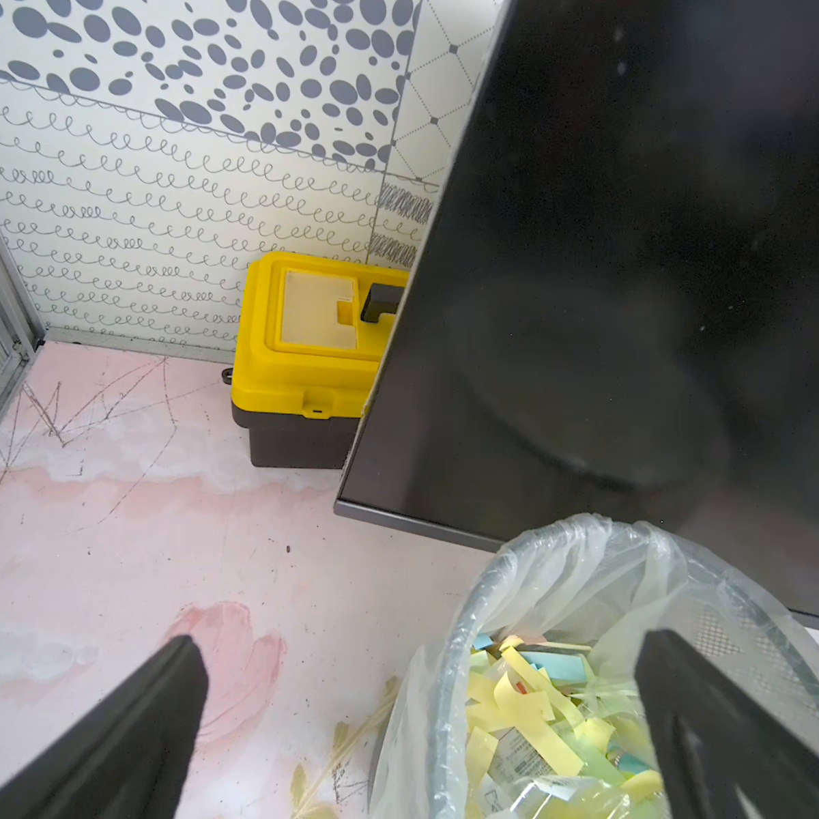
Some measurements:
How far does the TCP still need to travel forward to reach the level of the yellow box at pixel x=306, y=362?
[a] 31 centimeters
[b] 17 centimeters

a

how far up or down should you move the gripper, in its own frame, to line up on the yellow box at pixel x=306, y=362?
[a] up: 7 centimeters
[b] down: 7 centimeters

b

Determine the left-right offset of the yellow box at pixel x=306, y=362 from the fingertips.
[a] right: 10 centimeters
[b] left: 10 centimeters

b

